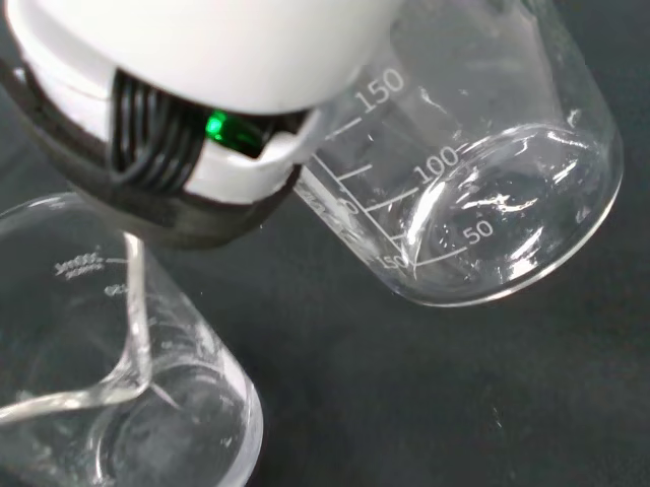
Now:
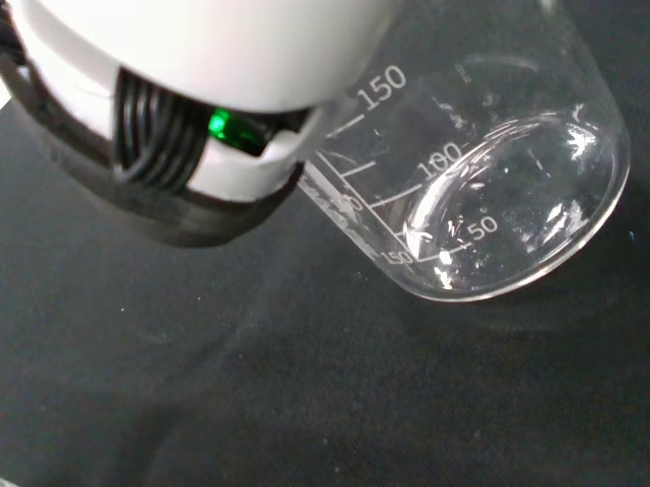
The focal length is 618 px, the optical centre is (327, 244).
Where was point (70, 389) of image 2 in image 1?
[225, 279]
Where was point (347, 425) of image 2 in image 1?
[494, 356]
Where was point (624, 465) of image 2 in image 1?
out of view
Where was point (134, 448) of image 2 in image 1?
[305, 338]
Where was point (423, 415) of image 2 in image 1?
[552, 361]
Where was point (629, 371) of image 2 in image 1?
out of view
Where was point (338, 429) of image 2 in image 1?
[487, 358]
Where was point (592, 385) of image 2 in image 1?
out of view
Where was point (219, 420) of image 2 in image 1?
[383, 332]
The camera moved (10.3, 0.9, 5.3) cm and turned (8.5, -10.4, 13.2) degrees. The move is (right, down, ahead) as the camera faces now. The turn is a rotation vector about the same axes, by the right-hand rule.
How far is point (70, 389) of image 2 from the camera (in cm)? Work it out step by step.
Match in image 1: (225, 279)
Lens distortion: small
Corrected for the turn = (225, 279) rotated by (-8.5, 10.4, -13.2) degrees = (358, 381)
Disparity in x = 358 − 70 = 288 px
Pixels from centre = 358 − 327 = 31 px
Depth = (focal length × move right − pixels from centre × move ahead) / disparity = (618 × 10.3 − 31 × 5.3) / 288 = (6365.4 − 164.3) / 288 = 6201.1 / 288 = 21.5 cm
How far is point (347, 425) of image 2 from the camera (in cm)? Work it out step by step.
Match in image 1: (494, 356)
Lens distortion: small
Corrected for the turn = (494, 356) rotated by (-8.5, 10.4, -13.2) degrees = (666, 405)
Disparity in x = 666 − 347 = 319 px
Pixels from centre = 666 − 327 = 339 px
Depth = (focal length × move right − pixels from centre × move ahead) / disparity = (618 × 10.3 − 339 × 5.3) / 319 = (6365.4 − 1796.7) / 319 = 4568.7 / 319 = 14.3 cm
